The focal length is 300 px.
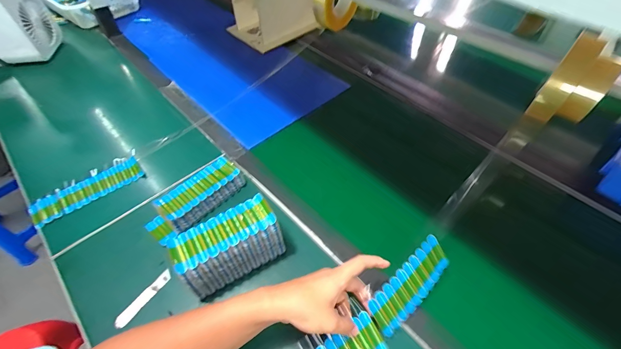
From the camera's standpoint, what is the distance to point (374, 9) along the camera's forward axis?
1152mm

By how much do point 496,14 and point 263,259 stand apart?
114.0cm

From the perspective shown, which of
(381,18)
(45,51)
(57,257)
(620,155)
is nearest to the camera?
(57,257)

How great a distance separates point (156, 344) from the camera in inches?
13.31

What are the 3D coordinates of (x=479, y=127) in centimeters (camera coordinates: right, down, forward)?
(59.2, -16.6, 105.8)

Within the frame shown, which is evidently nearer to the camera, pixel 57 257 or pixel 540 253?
pixel 57 257

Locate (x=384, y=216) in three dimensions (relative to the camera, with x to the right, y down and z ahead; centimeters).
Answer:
(26.2, 15.0, 106.9)

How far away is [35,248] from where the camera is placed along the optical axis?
1.23 meters

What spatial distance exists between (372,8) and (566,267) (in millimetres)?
1019

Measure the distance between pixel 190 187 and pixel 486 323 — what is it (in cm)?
71.2

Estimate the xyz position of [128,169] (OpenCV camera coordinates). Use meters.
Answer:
(-0.375, -0.010, 0.620)

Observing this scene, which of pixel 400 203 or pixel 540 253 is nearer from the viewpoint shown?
pixel 540 253

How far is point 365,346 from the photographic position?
0.41 meters

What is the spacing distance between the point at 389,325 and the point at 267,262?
20.9 cm

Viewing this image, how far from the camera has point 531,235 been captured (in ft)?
2.25

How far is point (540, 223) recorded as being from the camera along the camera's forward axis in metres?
0.68

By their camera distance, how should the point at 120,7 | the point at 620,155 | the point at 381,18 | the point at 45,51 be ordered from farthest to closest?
the point at 381,18 > the point at 120,7 > the point at 45,51 > the point at 620,155

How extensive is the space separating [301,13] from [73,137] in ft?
2.45

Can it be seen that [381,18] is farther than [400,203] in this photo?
Yes

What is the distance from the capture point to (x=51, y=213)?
560 millimetres

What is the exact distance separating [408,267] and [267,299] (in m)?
0.21

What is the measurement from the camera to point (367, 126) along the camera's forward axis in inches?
36.93

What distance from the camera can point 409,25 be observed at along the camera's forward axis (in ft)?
4.05
